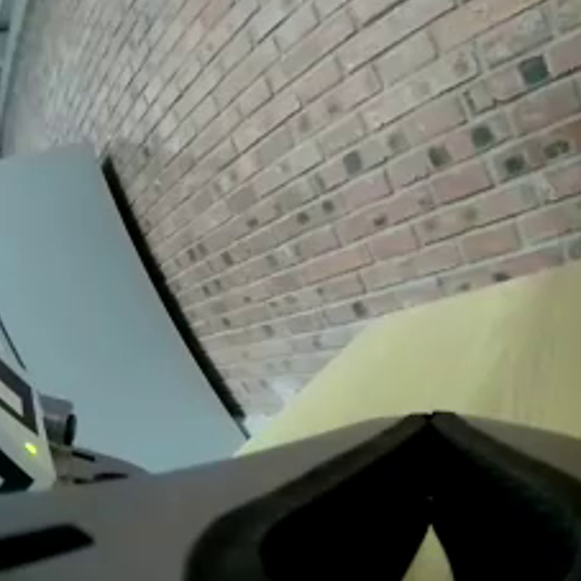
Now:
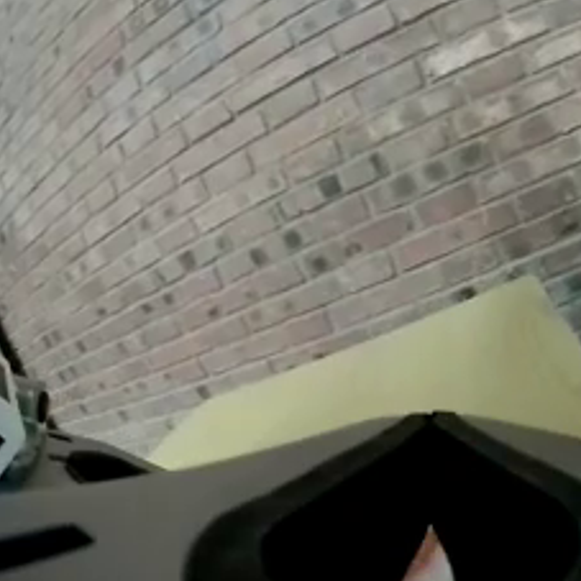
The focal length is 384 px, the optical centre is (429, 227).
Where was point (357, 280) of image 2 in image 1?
[559, 186]
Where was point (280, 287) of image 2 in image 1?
[462, 193]
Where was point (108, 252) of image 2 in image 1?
[262, 157]
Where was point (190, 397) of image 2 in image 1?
[344, 314]
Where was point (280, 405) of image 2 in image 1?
[498, 327]
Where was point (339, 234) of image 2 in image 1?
[541, 129]
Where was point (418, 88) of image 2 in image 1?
out of view
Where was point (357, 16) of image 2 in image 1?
out of view
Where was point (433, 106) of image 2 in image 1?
out of view
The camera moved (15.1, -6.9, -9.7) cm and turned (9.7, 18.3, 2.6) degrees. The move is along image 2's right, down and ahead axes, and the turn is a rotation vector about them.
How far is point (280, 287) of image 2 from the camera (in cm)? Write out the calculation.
Match in image 1: (462, 193)
Lens distortion: too large to triangulate
Depth ≈ 75.3 cm
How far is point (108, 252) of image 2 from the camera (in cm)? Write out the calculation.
Match in image 1: (262, 157)
Lens distortion: too large to triangulate
Depth ≈ 78.3 cm
